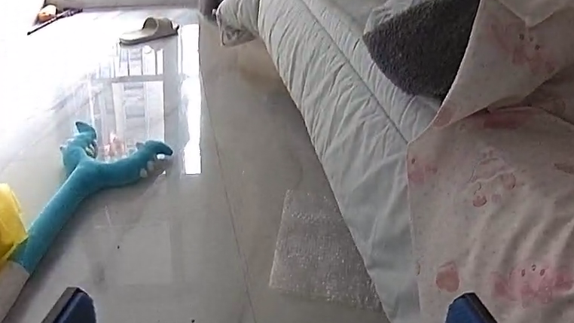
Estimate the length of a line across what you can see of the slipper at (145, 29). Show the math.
True size: about 21.2 cm
Opposite edges: (119, 36), (173, 23)
Size in the image = sqrt((173 - 119)^2 + (36 - 23)^2) = 56 px
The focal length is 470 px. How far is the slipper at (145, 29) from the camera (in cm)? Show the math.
Depth = focal length * true size / size in the image = 470 * 21.2 / 56 = 177.9 cm
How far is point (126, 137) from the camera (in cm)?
112.3
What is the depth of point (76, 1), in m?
1.941
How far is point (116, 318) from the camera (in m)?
0.700
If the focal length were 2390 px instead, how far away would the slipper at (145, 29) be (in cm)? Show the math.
Depth = focal length * true size / size in the image = 2390 * 21.2 / 56 = 904.8 cm
